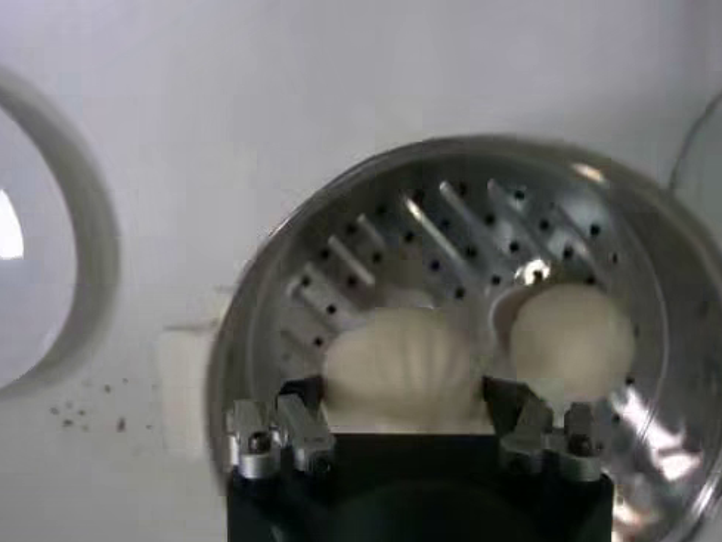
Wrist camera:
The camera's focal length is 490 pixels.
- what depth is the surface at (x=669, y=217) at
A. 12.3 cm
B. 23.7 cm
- B
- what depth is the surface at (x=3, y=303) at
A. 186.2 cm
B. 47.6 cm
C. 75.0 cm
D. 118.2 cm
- B
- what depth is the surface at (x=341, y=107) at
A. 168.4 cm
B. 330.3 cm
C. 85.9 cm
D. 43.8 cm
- D
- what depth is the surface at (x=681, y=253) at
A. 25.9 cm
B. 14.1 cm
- A
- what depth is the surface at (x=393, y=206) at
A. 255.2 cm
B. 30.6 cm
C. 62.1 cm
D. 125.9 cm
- B
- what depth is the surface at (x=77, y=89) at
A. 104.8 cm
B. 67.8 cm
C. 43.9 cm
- C
